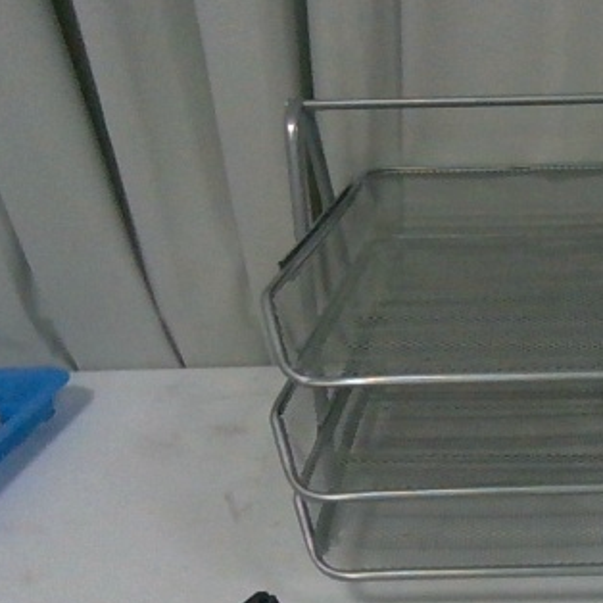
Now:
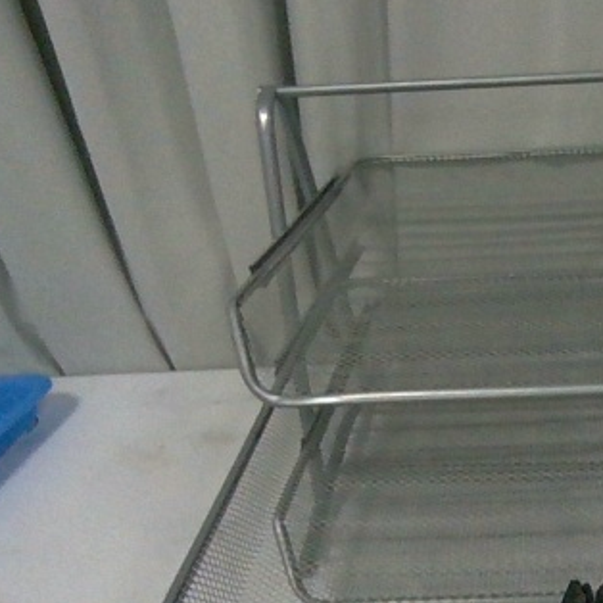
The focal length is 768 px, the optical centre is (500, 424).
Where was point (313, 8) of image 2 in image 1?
[334, 28]
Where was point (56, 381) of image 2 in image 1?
[72, 375]
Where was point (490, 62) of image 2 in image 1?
[496, 82]
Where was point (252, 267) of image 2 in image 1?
[281, 263]
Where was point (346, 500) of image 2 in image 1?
[356, 481]
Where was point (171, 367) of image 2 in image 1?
[182, 364]
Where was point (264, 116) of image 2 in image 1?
[291, 126]
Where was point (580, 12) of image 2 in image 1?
[581, 39]
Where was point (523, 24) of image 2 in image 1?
[527, 48]
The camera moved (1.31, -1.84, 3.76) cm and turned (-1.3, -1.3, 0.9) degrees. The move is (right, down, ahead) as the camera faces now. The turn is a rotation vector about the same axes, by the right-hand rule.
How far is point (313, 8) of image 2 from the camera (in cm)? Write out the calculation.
Match in image 1: (334, 28)
Lens distortion: small
Corrected for the turn = (334, 28) rotated by (1.3, 1.3, -0.9) degrees = (344, 10)
Parallax in x = 344 - 313 = 31 px
Pixels from centre = 344 - 500 = -156 px
Depth = (focal length × move right - pixels from centre × move ahead) / parallax = (768 × 1.31 - (-156) × 3.76) / 31 = (1006.08 - (-586.56)) / 31 = 1592.64 / 31 = 51.4 cm
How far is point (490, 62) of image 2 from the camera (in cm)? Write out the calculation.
Match in image 1: (496, 82)
Lens distortion: small
Corrected for the turn = (496, 82) rotated by (1.3, 1.3, -0.9) degrees = (508, 61)
Parallax in x = 508 - 490 = 18 px
Pixels from centre = 508 - 500 = 8 px
Depth = (focal length × move right - pixels from centre × move ahead) / parallax = (768 × 1.31 - 8 × 3.76) / 18 = (1006.08 - 30.08) / 18 = 976 / 18 = 54.2 cm
